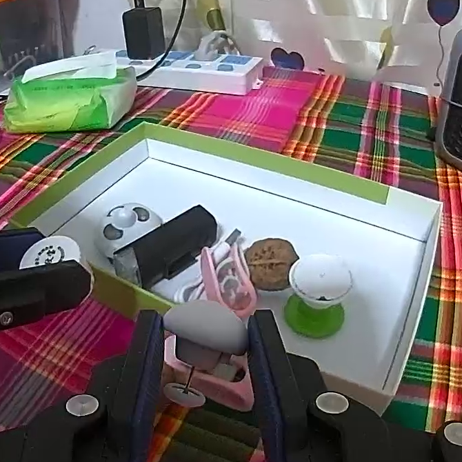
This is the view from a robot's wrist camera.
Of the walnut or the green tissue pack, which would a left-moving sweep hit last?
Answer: the green tissue pack
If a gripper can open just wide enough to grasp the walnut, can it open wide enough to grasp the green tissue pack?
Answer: no
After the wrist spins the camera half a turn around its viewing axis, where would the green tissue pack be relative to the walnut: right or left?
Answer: right
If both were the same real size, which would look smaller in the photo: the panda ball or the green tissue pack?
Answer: the green tissue pack
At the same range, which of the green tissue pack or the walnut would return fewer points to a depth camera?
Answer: the walnut
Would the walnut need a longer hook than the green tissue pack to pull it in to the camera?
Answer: no
